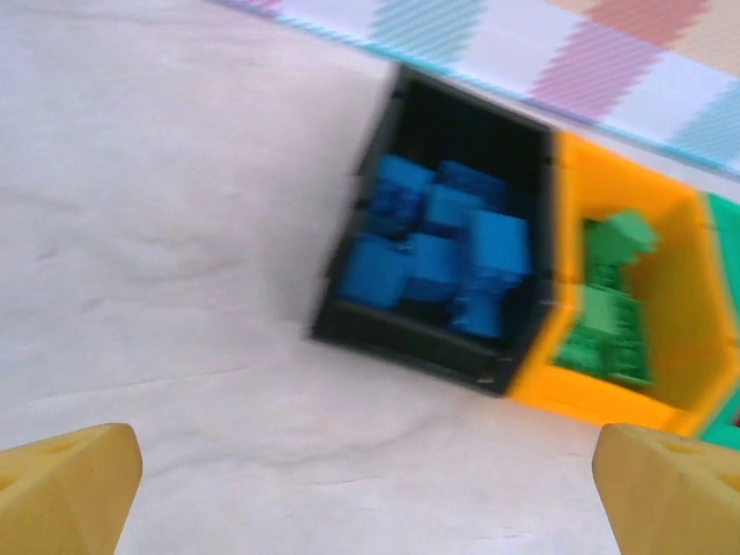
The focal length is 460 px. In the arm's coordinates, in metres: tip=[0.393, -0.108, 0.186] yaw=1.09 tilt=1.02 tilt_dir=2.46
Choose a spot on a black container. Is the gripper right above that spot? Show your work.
Black container: pixel (433, 121)
Going straight down, the gripper lands at: (264, 508)
Gap right in the image ≈ 0.082 m
Gap up in the image ≈ 0.239 m
Image right, in the arm's axes = (cos(yaw), sin(yaw)) = (cos(1.09), sin(1.09)) = (0.462, 0.887)
Image up, in the arm's axes = (-sin(yaw), cos(yaw)) = (-0.887, 0.462)
Move = gap right · image right + gap up · image up = 0.082 · (0.462, 0.887) + 0.239 · (-0.887, 0.462) = (-0.174, 0.183) m
New position = tip + move = (0.393, -0.108) + (-0.174, 0.183) = (0.219, 0.075) m
Length of the move = √((-0.174)² + 0.183²) = 0.253 m
Lined up (within 0.02 m)? 0.253 ≥ 0.02, so no
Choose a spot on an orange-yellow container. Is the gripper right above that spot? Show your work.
Orange-yellow container: pixel (676, 286)
Going straight down, the gripper lands at: (264, 508)
Gap right in the image ≈ 0.256 m
Gap up in the image ≈ 0.136 m
Image right, in the arm's axes = (cos(yaw), sin(yaw)) = (cos(1.09), sin(1.09)) = (0.462, 0.887)
Image up, in the arm's axes = (-sin(yaw), cos(yaw)) = (-0.887, 0.462)
Move = gap right · image right + gap up · image up = 0.256 · (0.462, 0.887) + 0.136 · (-0.887, 0.462) = (-0.002, 0.290) m
New position = tip + move = (0.393, -0.108) + (-0.002, 0.290) = (0.391, 0.182) m
Length of the move = √((-0.002)² + 0.290²) = 0.290 m
Lined up (within 0.02 m)? 0.290 ≥ 0.02, so no
